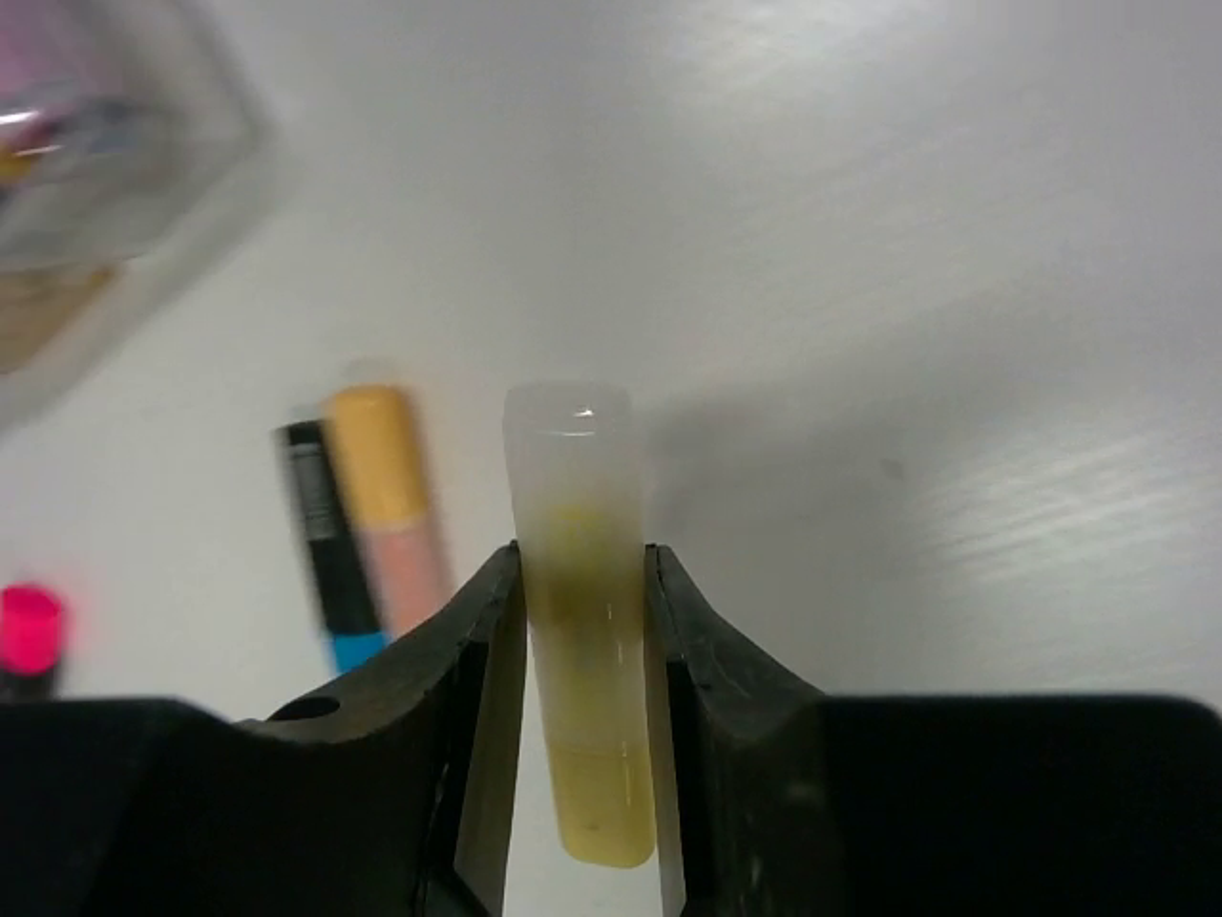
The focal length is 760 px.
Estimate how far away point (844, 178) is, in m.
0.179
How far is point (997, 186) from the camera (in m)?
0.169
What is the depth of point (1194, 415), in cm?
17.2
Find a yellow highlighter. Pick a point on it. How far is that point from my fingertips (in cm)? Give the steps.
Where the fingertips would meet: pixel (588, 561), depth ≈ 14.9 cm
Yellow highlighter: pixel (569, 447), depth ≈ 14.2 cm
Ahead = object depth − fingertip depth = 14.2 − 14.9 = -0.7 cm
Right of the fingertips ≈ -0.3 cm
Down from the fingertips ≈ -2.2 cm
Distance = √(ahead² + right² + down²) = √((-0.7)² + (-0.3)² + (-2.2)²) = 2.3 cm
